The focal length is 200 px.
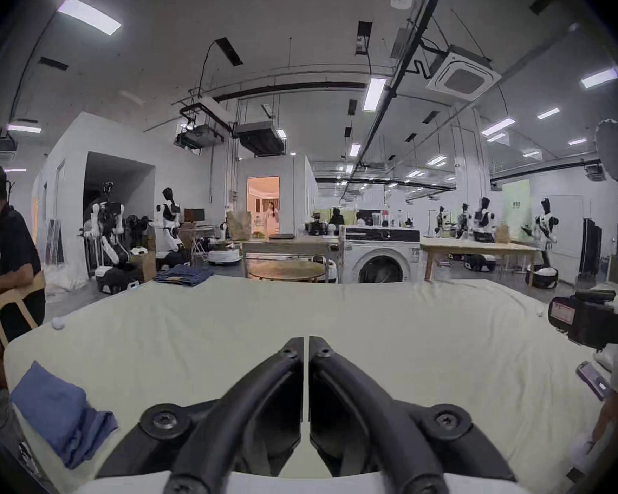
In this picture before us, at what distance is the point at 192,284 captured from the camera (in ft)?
2.678

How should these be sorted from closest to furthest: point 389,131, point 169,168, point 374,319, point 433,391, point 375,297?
1. point 433,391
2. point 374,319
3. point 375,297
4. point 169,168
5. point 389,131

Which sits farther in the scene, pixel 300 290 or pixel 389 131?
pixel 389 131

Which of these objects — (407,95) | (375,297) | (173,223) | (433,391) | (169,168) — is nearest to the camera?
(433,391)

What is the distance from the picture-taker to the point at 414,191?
24.602 feet

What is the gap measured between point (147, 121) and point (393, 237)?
7.762 m

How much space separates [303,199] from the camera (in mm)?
6363

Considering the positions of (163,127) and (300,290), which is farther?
(163,127)

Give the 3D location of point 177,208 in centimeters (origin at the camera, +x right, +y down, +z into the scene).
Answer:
(-242.8, -73.5, 315.3)

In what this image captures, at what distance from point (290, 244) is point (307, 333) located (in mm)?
1066

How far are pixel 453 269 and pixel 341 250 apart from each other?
355.6cm

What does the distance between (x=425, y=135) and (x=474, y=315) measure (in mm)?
9725

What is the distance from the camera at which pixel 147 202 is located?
12.333 feet

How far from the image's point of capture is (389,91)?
3.108 metres

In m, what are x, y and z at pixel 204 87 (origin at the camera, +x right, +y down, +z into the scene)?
(-2.854, -4.464, 3.907)

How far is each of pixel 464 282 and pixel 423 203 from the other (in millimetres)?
7410

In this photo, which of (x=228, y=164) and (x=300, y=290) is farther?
(x=228, y=164)

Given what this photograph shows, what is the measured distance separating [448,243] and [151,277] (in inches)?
146.49

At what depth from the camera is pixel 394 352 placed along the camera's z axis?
411 millimetres

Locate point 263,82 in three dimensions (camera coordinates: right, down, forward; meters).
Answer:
(-1.256, -4.750, 4.393)

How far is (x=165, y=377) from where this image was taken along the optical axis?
10.62 inches

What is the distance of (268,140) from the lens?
16.636 ft

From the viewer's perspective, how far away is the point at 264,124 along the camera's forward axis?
4.589 metres
